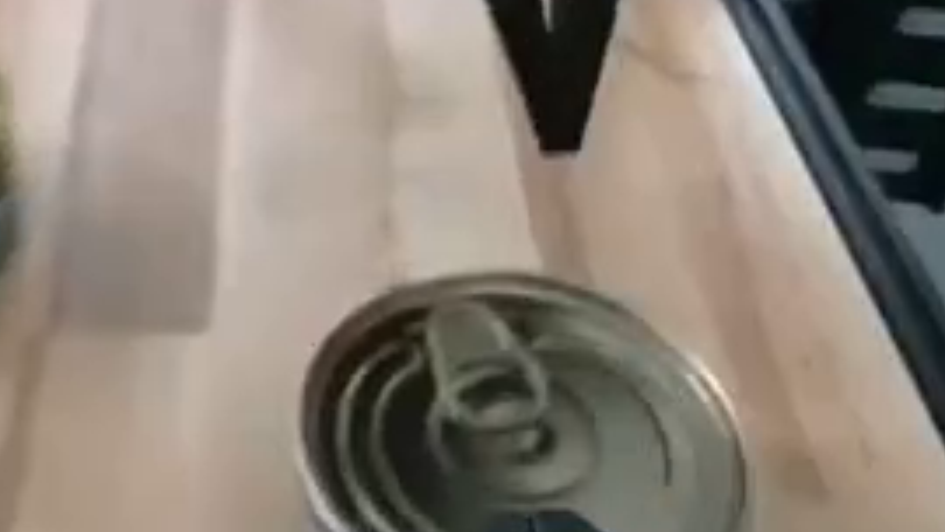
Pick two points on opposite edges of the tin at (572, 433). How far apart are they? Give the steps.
Real size ≈ 8.2 cm
Edge pixels: (306, 481), (726, 406)
Size in the image = √((726 - 306)² + (481 - 406)²) = 427 px
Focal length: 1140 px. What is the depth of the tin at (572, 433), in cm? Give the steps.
Depth = focal length · real size / size in the image = 1140 · 8.2 / 427 = 21.9 cm
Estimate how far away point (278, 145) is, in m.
0.332
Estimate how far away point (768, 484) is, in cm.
26.7
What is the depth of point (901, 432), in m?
0.284
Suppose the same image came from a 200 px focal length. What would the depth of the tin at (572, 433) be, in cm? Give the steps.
Depth = focal length · real size / size in the image = 200 · 8.2 / 427 = 3.8 cm
